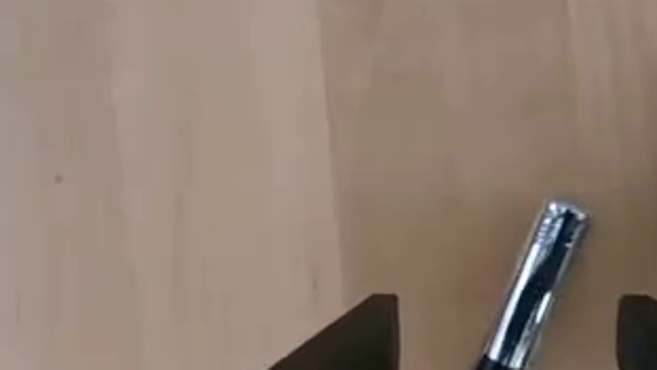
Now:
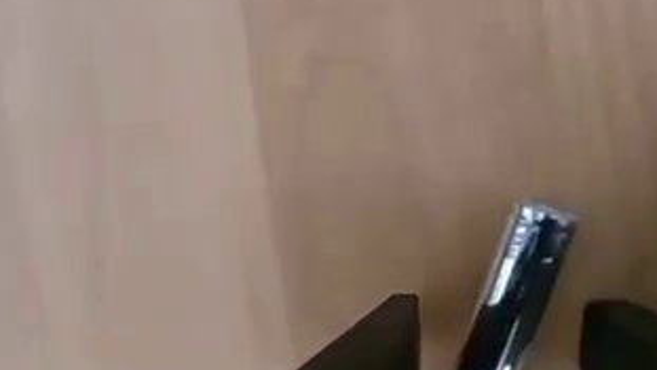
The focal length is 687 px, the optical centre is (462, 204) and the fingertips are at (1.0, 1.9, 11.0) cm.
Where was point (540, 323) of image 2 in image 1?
[560, 297]
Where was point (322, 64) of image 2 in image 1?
[385, 81]
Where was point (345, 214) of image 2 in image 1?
[405, 206]
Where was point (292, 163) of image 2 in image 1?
[354, 162]
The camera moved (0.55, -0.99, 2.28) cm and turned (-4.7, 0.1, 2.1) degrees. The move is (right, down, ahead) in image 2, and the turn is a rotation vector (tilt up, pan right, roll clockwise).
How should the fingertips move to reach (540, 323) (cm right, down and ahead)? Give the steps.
Match in image 1: (560, 297)
Lens distortion: small
Corrected for the turn = (560, 297) rotated by (4.7, -0.1, -2.1) degrees = (560, 237)
Parallax in y = 237 - 323 = -86 px
Pixels from centre = 237 - 204 = 33 px
Depth = (focal length * move down - pixels from centre * move ahead) / parallax = (687 * (-0.99) - 33 * 2.28) / (-86) = (-680.13 - 75.24) / (-86) = -755.37 / (-86) = 8.8 cm
Right of the camera = (x - centre x) * depth / focal length = (540 - 462) * 8.8 / 687 = 1.0 cm
Down from the camera = (y - centre y) * depth / focal length = (323 - 204) * 8.8 / 687 = 1.5 cm
From the fingertips = (right, down, depth) - fingertips = (1.0, 1.5, 8.8) - (1.0, 1.9, 11.0) = (0.0, -0.4, -2.2) cm
If I closed now, would that point be between the fingertips? maybe
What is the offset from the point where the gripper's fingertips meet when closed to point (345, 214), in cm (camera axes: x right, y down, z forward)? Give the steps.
Match in image 1: (405, 206)
Lens distortion: small
Corrected for the turn = (405, 206) rotated by (4.7, -0.1, -2.1) degrees = (403, 152)
Parallax in y = 152 - 214 = -62 px
Pixels from centre = 152 - 204 = -52 px
Depth = (focal length * move down - pixels from centre * move ahead) / parallax = (687 * (-0.99) - (-52) * 2.28) / (-62) = (-680.13 - (-118.56)) / (-62) = -561.57 / (-62) = 9.1 cm
Right of the camera = (x - centre x) * depth / focal length = (345 - 462) * 9.1 / 687 = -1.5 cm
Down from the camera = (y - centre y) * depth / focal length = (214 - 204) * 9.1 / 687 = 0.1 cm
From the fingertips = (right, down, depth) - fingertips = (-1.5, 0.1, 9.1) - (1.0, 1.9, 11.0) = (-2.5, -1.8, -1.9) cm
If I closed now, would that point be between the fingertips? no
